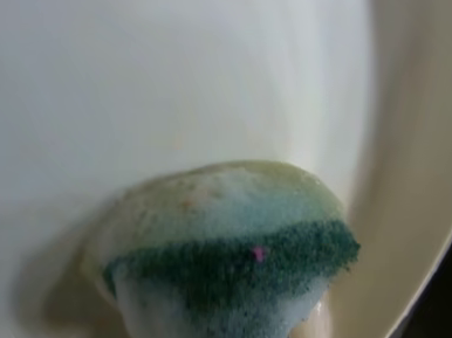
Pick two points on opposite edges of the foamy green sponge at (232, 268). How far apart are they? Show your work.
Real size ≈ 4.3 cm
Edges: (121, 197), (306, 316)
Size in pixels = √((306 − 121)² + (316 − 197)²) = 220 px
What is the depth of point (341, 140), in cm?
9.6
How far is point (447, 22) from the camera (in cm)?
9.1
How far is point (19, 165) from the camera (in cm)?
6.5
